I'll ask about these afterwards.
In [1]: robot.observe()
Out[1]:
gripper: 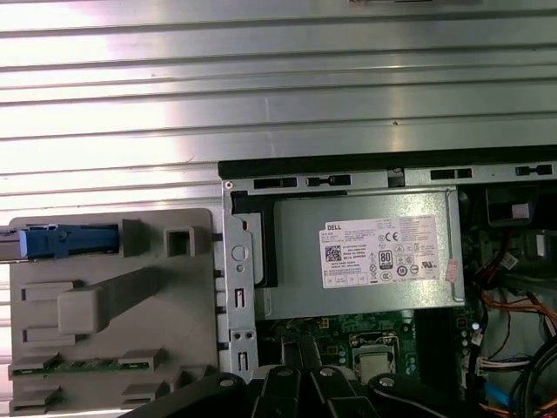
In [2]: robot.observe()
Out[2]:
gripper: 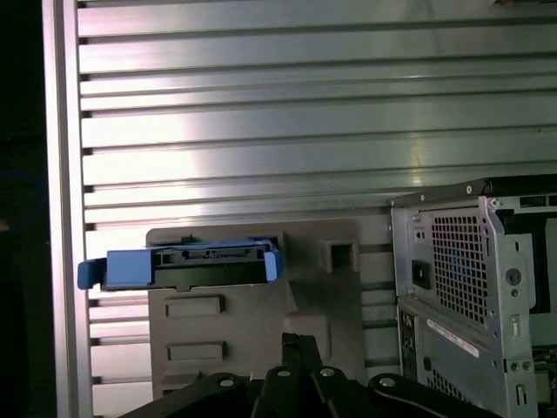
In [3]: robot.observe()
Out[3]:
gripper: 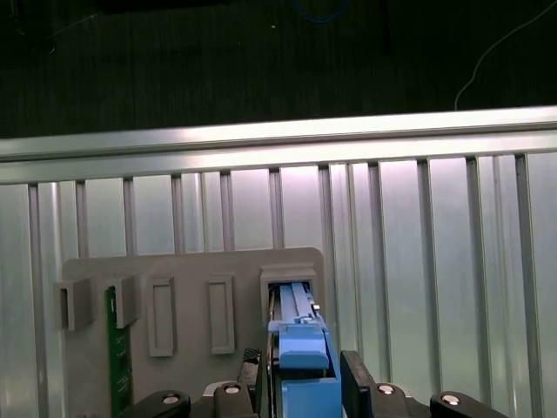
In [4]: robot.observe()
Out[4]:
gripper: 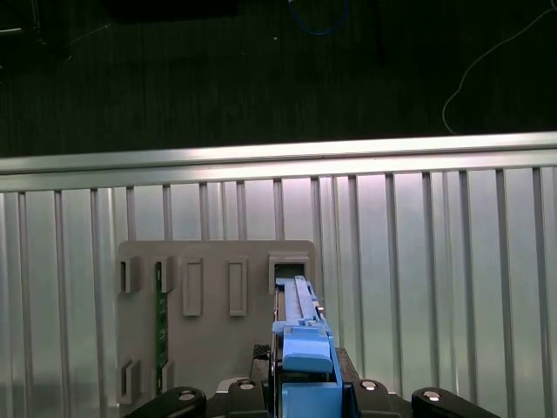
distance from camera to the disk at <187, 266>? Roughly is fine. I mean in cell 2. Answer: 205 mm
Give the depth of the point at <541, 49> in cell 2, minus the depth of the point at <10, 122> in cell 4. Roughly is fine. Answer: -803 mm
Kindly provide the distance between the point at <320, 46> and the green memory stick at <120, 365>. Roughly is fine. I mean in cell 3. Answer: 1040 mm
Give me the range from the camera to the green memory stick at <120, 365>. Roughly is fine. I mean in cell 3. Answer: 254 mm
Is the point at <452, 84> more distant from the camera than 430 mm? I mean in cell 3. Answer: Yes
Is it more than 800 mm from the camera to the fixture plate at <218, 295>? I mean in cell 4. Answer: No
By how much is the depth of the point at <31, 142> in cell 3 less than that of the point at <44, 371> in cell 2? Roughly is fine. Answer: 831 mm
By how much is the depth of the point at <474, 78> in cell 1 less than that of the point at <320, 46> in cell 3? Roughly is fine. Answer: 657 mm
